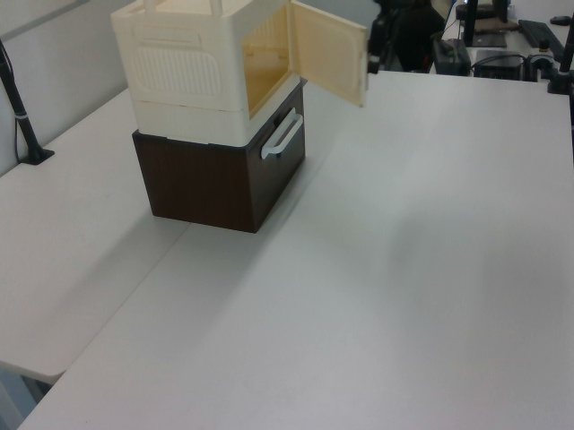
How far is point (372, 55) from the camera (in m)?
1.022
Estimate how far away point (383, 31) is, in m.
0.967
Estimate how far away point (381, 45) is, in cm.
98.5
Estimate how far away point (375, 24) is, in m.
0.966
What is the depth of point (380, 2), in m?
0.972
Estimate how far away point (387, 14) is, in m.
0.977
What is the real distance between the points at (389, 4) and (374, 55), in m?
0.094
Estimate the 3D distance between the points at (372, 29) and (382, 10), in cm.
4.1
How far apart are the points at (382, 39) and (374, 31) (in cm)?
2.0
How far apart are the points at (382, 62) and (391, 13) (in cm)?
12.6
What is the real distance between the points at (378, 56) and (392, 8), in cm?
8.8
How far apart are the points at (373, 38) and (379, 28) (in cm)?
2.3
